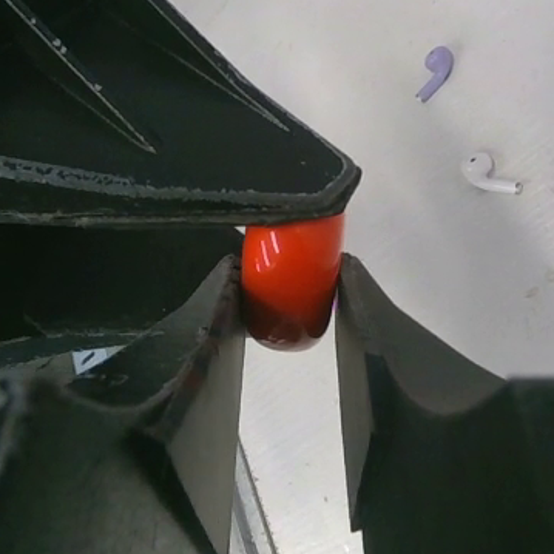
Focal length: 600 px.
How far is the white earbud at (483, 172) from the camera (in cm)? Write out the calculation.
Real span ~ 2.6 cm
Opposite edges: (468, 159), (505, 192)
Apparent span = sqrt((505 - 468)**2 + (192 - 159)**2) = 50 px
Distance from the camera = focal length * real span / apparent span = 600 * 2.6 / 50 = 31.2 cm
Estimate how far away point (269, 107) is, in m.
0.120
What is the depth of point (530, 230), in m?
0.292
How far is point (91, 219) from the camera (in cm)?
10.9
